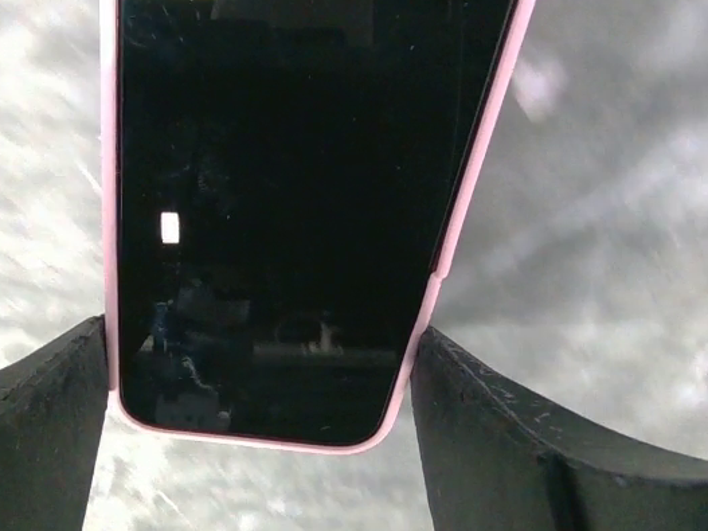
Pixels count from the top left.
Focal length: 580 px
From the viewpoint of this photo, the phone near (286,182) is 0.116 m away.
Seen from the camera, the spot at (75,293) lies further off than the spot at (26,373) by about 0.057 m.
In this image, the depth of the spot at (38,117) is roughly 0.126 m.
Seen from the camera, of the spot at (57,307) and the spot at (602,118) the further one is the spot at (57,307).
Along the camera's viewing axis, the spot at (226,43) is 0.104 m out.
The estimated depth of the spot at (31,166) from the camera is 0.133 m.
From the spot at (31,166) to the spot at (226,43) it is 0.064 m.
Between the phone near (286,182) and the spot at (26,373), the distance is 0.060 m.
